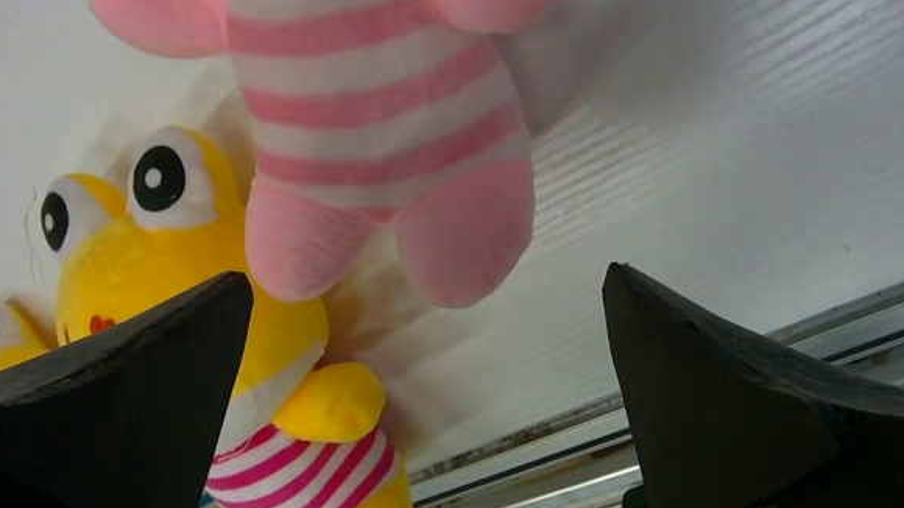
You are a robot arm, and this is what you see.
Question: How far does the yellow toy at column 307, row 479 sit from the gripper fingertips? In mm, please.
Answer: 135

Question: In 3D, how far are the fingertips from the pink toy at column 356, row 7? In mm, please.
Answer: 67

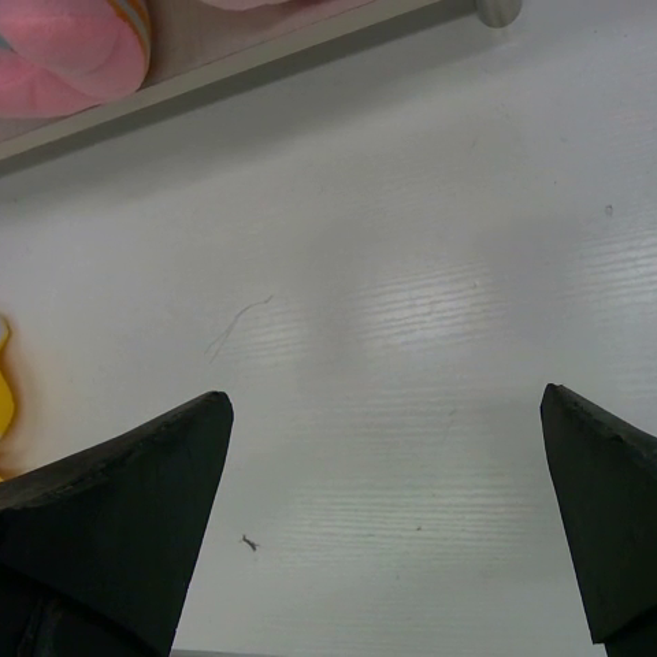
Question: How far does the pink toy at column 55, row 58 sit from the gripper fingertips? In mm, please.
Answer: 215

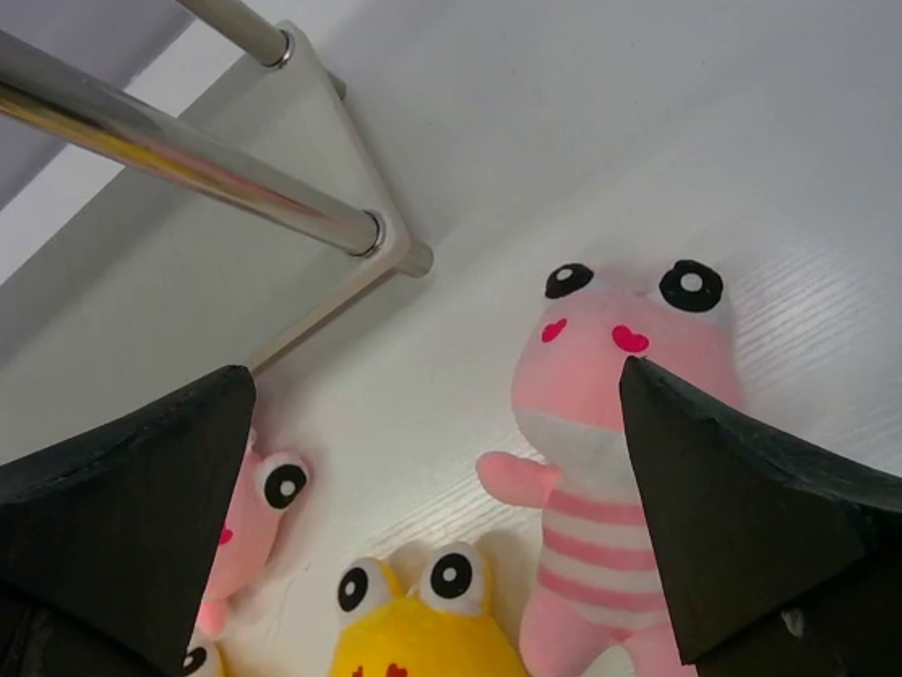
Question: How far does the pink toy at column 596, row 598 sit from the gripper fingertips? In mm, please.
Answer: 191

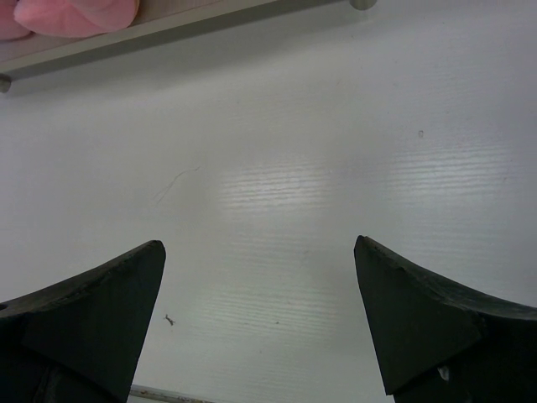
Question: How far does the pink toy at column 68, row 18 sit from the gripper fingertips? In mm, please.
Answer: 238

